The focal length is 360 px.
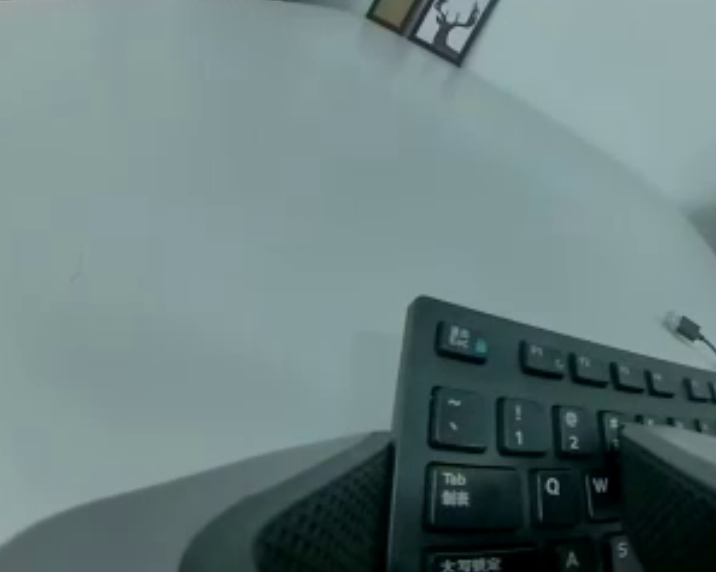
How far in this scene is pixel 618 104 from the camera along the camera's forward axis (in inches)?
24.66

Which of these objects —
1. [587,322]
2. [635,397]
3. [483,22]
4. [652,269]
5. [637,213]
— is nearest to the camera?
[635,397]

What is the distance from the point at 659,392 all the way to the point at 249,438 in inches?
5.35

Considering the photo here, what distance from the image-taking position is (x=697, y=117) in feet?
1.750

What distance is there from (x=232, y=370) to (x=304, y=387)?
0.024 metres

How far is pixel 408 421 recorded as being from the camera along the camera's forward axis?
0.104m

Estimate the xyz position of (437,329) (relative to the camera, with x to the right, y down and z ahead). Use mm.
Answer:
(24, 14, 111)

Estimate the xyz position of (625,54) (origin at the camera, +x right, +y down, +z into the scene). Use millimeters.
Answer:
(546, -535, 564)

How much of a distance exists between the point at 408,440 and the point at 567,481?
5.0 centimetres

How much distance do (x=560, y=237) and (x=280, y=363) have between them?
22.8 cm

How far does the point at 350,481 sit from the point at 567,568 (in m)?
0.071

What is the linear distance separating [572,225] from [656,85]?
0.670 meters

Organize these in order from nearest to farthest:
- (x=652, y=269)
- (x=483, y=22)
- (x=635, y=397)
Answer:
(x=635, y=397) < (x=652, y=269) < (x=483, y=22)

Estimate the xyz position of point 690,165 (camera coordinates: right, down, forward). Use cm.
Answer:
(77.0, -30.3, 59.3)

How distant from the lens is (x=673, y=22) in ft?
1.540

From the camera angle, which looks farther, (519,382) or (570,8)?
(570,8)

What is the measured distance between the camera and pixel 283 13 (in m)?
0.515

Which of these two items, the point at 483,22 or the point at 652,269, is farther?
the point at 483,22

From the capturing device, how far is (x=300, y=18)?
52.6 cm

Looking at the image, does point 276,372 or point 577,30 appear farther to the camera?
point 577,30

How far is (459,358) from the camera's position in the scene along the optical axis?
107mm

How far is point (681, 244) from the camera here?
398 mm

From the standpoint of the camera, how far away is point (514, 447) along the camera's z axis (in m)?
0.095
